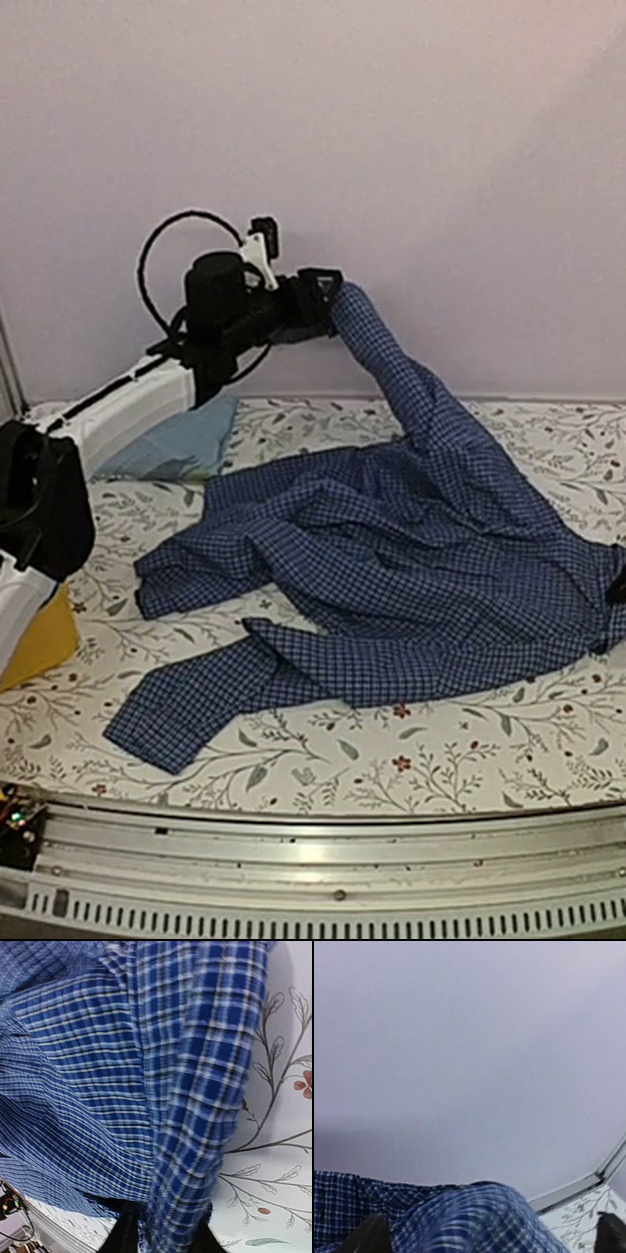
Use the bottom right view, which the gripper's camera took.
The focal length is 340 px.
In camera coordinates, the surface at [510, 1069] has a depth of 0.283 meters.
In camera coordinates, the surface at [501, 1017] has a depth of 0.240 meters.
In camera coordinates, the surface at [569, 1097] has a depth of 0.380 meters.
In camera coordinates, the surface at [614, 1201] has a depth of 0.607 meters.
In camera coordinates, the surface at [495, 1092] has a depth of 0.292 meters.
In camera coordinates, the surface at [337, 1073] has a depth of 0.193 meters.
